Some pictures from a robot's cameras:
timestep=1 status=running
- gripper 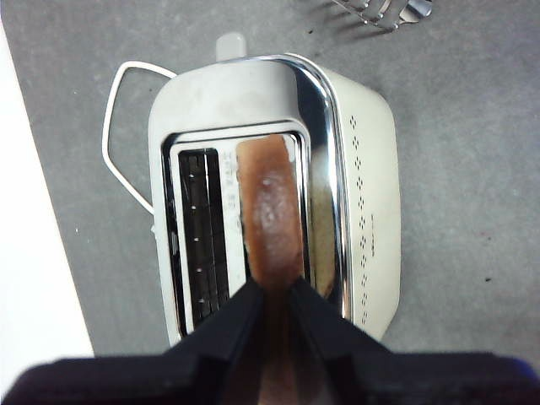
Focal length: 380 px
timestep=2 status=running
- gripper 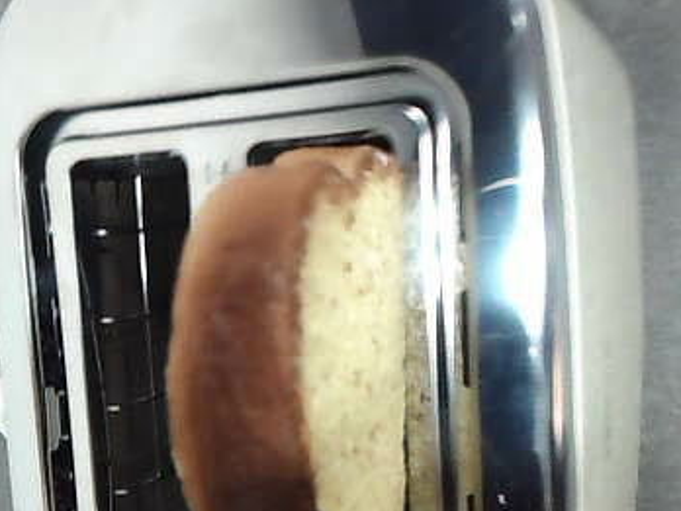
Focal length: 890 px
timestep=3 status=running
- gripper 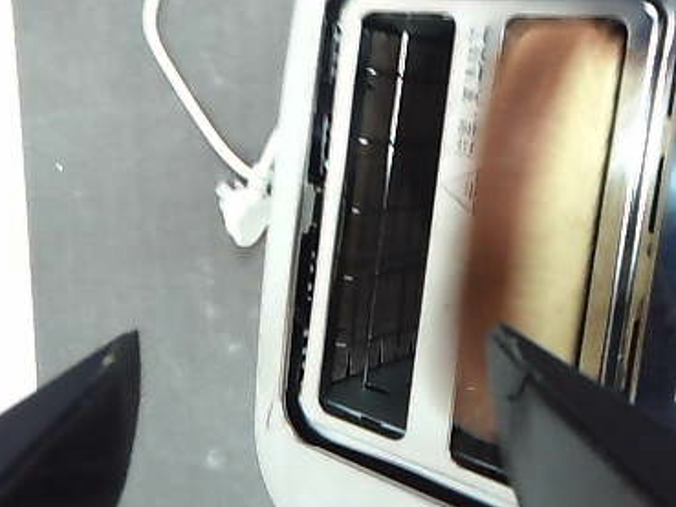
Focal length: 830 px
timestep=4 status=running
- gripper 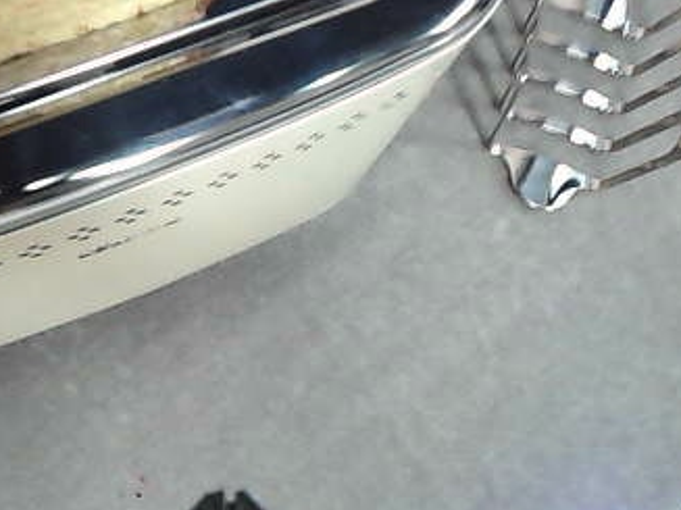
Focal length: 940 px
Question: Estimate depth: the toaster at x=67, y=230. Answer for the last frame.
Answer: Around 23.1 centimetres.

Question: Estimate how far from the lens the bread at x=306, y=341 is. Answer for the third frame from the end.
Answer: Approximately 11.4 centimetres.

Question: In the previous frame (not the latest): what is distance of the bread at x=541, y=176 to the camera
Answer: Somewhere near 24.0 centimetres.

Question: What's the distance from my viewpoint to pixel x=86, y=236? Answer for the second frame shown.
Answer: Roughly 23.5 centimetres from the viewpoint.

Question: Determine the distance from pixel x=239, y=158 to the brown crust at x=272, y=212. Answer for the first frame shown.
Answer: My estimate is 2.1 centimetres.

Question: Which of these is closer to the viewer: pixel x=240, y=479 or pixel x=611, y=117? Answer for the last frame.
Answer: Pixel x=240, y=479 is closest.

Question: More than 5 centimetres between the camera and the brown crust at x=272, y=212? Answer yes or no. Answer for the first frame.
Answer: yes

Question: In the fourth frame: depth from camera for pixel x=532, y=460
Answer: Its depth is about 40.5 centimetres.

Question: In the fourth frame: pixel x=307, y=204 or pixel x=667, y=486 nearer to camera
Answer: That would be pixel x=307, y=204.

